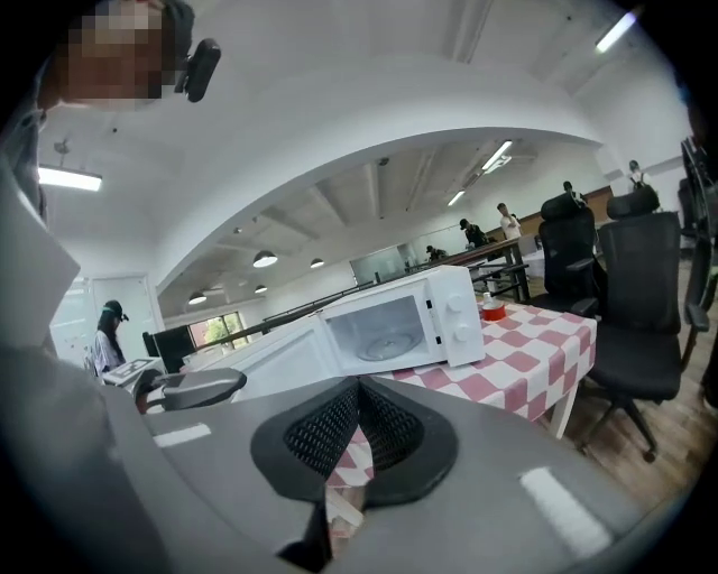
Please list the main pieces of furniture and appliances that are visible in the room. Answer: Microwave, table, office chairs, ceiling lights
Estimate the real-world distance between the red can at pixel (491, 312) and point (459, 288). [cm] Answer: 33.8
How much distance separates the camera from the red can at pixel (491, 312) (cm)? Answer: 54.0
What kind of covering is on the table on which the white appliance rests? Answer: The table is covered with a red and white checkered cloth.
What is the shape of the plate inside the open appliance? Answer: The plate inside the appliance is round.
